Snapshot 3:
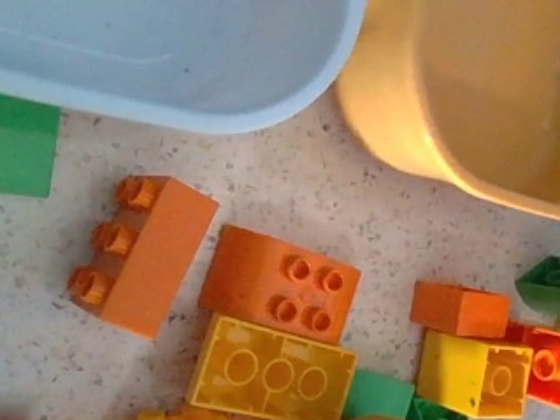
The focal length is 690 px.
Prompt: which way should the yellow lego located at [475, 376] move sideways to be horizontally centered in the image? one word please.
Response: Left.

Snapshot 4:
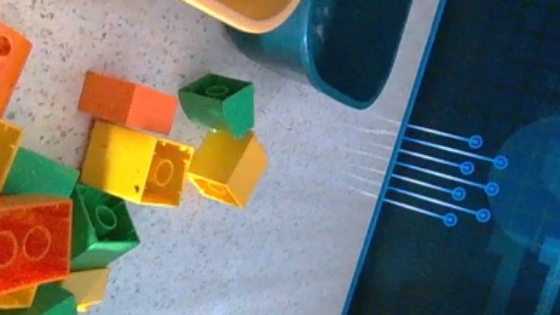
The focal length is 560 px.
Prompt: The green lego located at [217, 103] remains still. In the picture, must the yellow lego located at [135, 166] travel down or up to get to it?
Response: Up.

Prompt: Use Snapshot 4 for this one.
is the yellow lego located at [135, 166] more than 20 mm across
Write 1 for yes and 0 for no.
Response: 1

